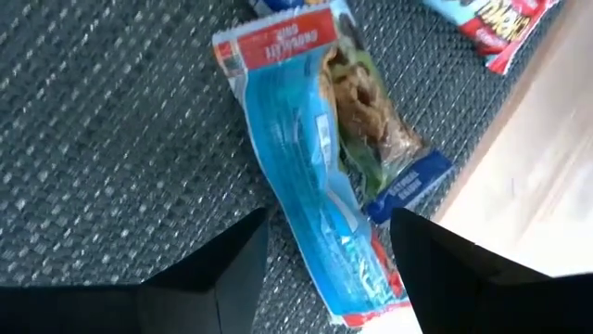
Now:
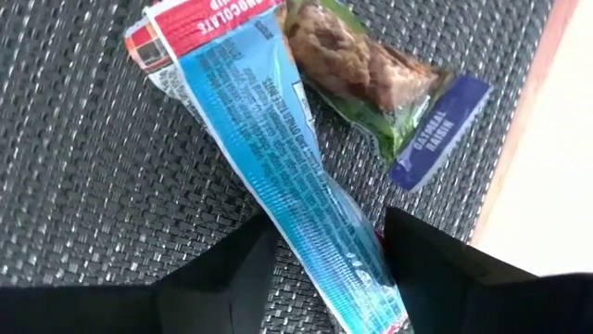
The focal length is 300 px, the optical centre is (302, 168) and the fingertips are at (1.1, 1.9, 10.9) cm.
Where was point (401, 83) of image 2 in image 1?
[400, 145]
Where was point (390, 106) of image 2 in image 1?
[387, 159]
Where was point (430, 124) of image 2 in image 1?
[405, 179]
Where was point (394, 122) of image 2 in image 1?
[384, 171]
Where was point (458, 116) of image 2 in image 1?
[426, 179]
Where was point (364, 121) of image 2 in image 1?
[364, 162]
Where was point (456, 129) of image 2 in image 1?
[422, 188]
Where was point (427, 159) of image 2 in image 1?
[397, 204]
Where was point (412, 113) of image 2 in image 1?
[398, 168]
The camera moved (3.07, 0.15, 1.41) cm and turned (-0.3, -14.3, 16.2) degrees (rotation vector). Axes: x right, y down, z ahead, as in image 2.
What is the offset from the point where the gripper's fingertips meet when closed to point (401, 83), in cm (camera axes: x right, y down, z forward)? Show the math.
Match in image 1: (400, 145)
Lens distortion: small
Without the rotation = (400, 145) rotated by (0.3, 14.3, -16.2) degrees = (479, 99)
Disparity in x = 479 - 401 = 78 px
Pixels from centre = 479 - 302 = 177 px
Depth = (focal length × move right - pixels from centre × move ahead) / disparity = (300 × 3.07 - 177 × 1.41) / 78 = (921 - 249.57) / 78 = 671.43 / 78 = 8.6 cm
Right of the camera = (x - centre x) × depth / focal length = (401 - 302) × 8.6 / 300 = 2.8 cm
Down from the camera = (y - centre y) × depth / focal length = (83 - 168) × 8.6 / 300 = -2.4 cm
Offset = (right, down, depth) - fingertips = (2.8, -2.4, 8.6) - (1.1, 1.9, 10.9) = (1.7, -4.3, -2.3) cm
Is that point where the fingertips would close? no
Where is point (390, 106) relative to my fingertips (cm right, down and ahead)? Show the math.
Match in image 1: (387, 159)
Lens distortion: small
Without the rotation = (387, 159) rotated by (0.3, 14.3, -16.2) degrees = (468, 119)
Disparity in x = 468 - 390 = 78 px
Pixels from centre = 468 - 302 = 166 px
Depth = (focal length × move right - pixels from centre × move ahead) / disparity = (300 × 3.07 - 166 × 1.41) / 78 = (921 - 234.06) / 78 = 686.94 / 78 = 8.8 cm
Right of the camera = (x - centre x) × depth / focal length = (390 - 302) × 8.8 / 300 = 2.6 cm
Down from the camera = (y - centre y) × depth / focal length = (106 - 168) × 8.8 / 300 = -1.8 cm
Offset = (right, down, depth) - fingertips = (2.6, -1.8, 8.8) - (1.1, 1.9, 10.9) = (1.5, -3.7, -2.1) cm
Is that point where the fingertips would close? no
